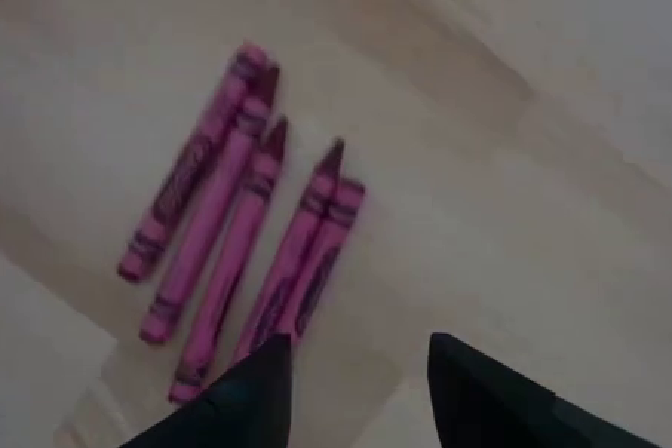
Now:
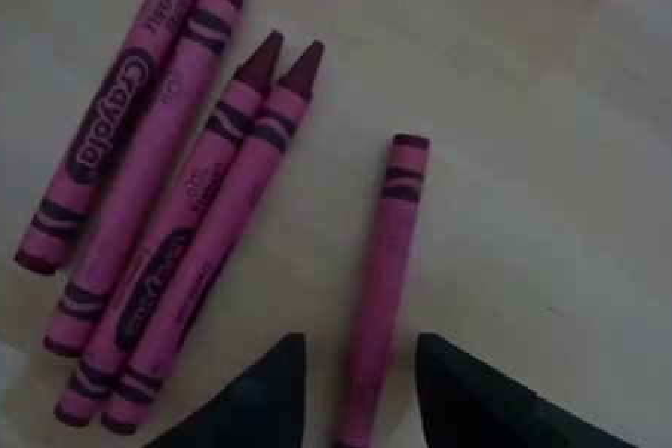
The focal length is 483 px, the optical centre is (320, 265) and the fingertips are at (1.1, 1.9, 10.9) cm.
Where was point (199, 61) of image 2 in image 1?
[244, 145]
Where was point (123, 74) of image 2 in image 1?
[192, 154]
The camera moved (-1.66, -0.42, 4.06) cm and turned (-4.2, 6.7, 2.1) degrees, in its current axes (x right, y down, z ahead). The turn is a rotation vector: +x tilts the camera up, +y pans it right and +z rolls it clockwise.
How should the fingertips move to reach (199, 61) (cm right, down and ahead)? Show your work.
In image 1: (244, 145)
Lens distortion: small
Without the rotation = (244, 145) rotated by (4.2, -6.7, -2.1) degrees = (177, 107)
Shift in y = 107 - 61 = 46 px
Pixels from centre = 107 - 265 = -158 px
Depth = (focal length * move down - pixels from centre * move ahead) / shift = (483 * (-0.42) - (-158) * 4.06) / 46 = (-202.86 - (-641.48)) / 46 = 438.62 / 46 = 9.5 cm
Right of the camera = (x - centre x) * depth / focal length = (199 - 320) * 9.5 / 483 = -2.4 cm
Down from the camera = (y - centre y) * depth / focal length = (61 - 265) * 9.5 / 483 = -4.0 cm
From the fingertips = (right, down, depth) - fingertips = (-2.4, -4.0, 9.5) - (1.1, 1.9, 10.9) = (-3.5, -5.9, -1.4) cm
Is that point where the fingertips would close? no
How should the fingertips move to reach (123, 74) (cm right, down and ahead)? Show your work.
In image 1: (192, 154)
Lens distortion: small
Without the rotation = (192, 154) rotated by (4.2, -6.7, -2.1) degrees = (121, 117)
Shift in y = 117 - 74 = 43 px
Pixels from centre = 117 - 265 = -148 px
Depth = (focal length * move down - pixels from centre * move ahead) / shift = (483 * (-0.42) - (-148) * 4.06) / 43 = (-202.86 - (-600.88)) / 43 = 398.02 / 43 = 9.3 cm
Right of the camera = (x - centre x) * depth / focal length = (123 - 320) * 9.3 / 483 = -3.8 cm
Down from the camera = (y - centre y) * depth / focal length = (74 - 265) * 9.3 / 483 = -3.7 cm
From the fingertips = (right, down, depth) - fingertips = (-3.8, -3.7, 9.3) - (1.1, 1.9, 10.9) = (-4.9, -5.6, -1.6) cm
Is that point where the fingertips would close? no
